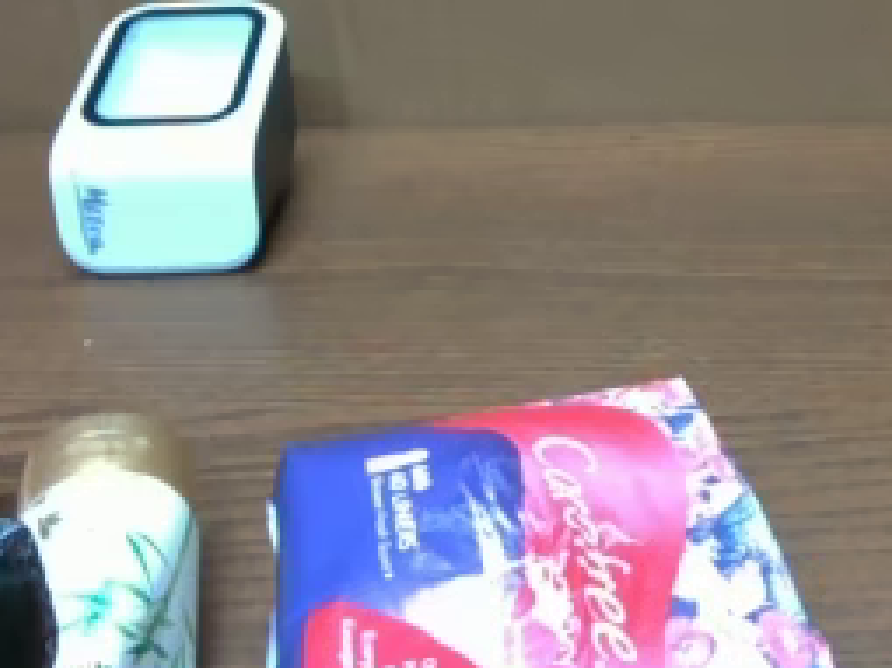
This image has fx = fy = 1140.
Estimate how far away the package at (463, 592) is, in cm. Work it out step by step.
Physical size ≈ 12.0 cm
Edge pixels: (278, 592), (795, 592)
Size in the image = 795 - 278 = 517 px
Depth = focal length * physical size / size in the image = 1140 * 12.0 / 517 = 26.5 cm
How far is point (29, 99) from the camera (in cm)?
65.9
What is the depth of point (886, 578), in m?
0.333
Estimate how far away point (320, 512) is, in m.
0.287
